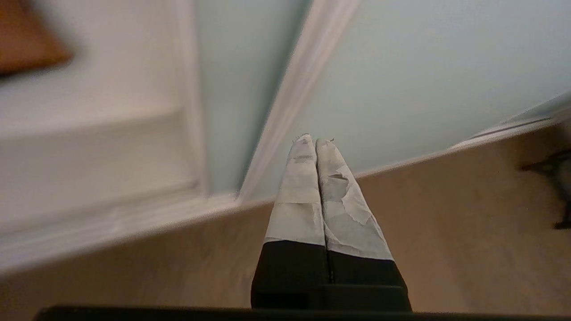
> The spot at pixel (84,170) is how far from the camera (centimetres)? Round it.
Around 80 cm.
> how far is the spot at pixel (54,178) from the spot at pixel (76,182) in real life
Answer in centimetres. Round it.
Looks like 6 cm.
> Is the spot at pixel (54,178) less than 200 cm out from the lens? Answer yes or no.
Yes
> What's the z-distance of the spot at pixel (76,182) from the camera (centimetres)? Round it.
79 cm.
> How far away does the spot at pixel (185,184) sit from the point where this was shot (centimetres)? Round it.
Approximately 87 cm.
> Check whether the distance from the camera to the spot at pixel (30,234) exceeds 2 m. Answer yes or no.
No
